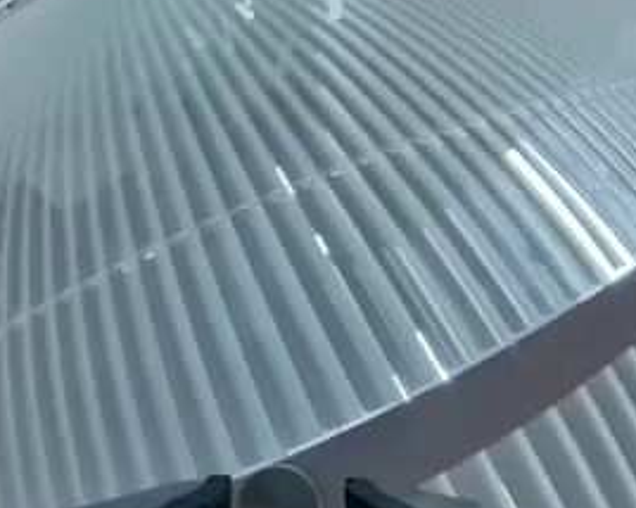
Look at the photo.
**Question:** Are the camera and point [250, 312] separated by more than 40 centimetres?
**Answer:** No.

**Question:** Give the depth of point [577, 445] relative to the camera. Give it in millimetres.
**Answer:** Roughly 132 millimetres from the viewpoint.

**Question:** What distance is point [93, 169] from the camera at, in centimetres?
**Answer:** I'd estimate 26.4 centimetres.

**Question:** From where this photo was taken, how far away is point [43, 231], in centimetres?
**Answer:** Estimated at 23.3 centimetres.

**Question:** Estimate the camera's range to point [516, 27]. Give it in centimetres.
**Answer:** 33.0 centimetres, roughly.

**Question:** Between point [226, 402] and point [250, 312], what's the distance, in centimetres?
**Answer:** approx 5.0 centimetres

